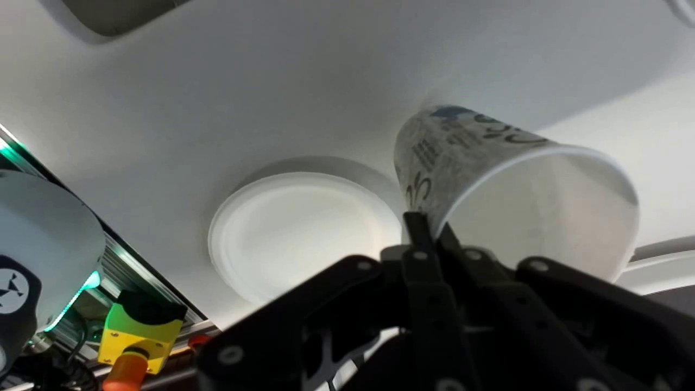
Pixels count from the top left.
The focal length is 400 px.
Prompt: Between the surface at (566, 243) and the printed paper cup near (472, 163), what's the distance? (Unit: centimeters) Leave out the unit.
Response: 7.0

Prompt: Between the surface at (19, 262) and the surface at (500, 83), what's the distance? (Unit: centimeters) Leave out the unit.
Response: 40.8

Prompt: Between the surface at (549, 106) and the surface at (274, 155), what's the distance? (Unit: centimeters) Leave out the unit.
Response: 18.7

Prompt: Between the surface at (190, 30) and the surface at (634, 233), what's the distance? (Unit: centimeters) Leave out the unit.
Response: 24.0

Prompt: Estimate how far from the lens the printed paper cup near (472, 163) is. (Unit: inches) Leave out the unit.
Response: 5.9

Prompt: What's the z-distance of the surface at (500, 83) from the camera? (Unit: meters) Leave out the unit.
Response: 0.252

